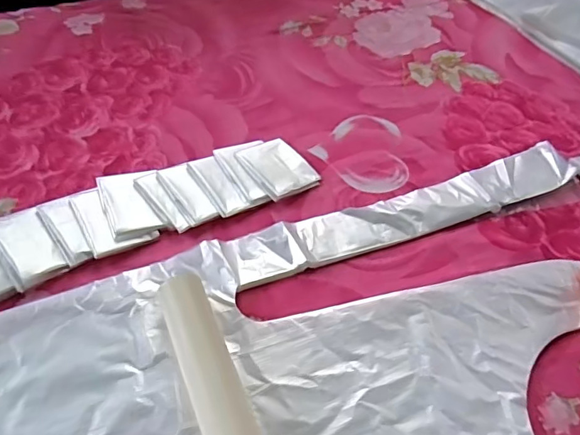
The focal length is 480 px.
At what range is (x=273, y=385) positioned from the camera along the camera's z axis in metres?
0.396

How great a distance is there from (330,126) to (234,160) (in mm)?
139

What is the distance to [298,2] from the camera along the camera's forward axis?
2.565 ft

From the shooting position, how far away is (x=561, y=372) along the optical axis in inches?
16.44

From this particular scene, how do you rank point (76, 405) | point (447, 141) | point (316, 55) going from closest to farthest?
1. point (76, 405)
2. point (447, 141)
3. point (316, 55)

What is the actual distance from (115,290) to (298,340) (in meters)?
0.170

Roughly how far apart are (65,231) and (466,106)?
1.659ft

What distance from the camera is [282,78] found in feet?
2.179

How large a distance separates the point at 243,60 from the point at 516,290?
1.515 feet

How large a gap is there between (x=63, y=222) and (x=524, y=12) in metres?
0.740

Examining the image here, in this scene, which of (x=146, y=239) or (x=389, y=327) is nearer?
(x=389, y=327)

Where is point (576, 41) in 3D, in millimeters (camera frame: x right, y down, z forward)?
(424, -260, 715)

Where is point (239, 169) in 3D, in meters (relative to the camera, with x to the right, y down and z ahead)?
(-0.056, -0.053, 0.533)

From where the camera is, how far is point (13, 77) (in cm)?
62.9

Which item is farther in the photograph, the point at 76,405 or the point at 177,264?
the point at 177,264

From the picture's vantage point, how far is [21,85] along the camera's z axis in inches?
24.33

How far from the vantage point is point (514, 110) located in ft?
2.063

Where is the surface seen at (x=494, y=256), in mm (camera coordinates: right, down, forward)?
(202, 39, 483)

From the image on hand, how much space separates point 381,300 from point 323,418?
0.117 m

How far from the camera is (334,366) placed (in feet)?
1.338

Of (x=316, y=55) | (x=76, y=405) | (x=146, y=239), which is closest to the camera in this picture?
(x=76, y=405)

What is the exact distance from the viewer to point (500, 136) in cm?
59.9
